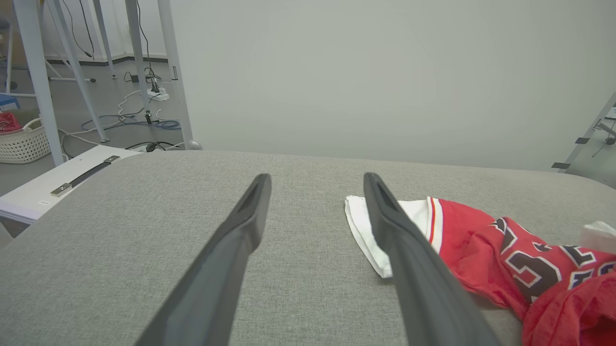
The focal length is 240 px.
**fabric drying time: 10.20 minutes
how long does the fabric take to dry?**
10.20 minutes

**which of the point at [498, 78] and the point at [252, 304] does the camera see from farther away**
the point at [498, 78]

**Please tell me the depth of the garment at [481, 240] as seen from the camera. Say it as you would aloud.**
ten inches

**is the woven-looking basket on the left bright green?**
no, it's whitish

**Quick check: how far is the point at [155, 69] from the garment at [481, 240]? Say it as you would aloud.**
one hundred seven inches

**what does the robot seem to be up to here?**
probably handling or folding a piece of clothing

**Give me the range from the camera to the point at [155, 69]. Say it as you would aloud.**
eighty-six inches

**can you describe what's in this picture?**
two dark gripper fingers reach over a grey surface with a crumpled red and white jersey on the right, a pale panel behind it, and cables and a basket on the floor at the upper left.

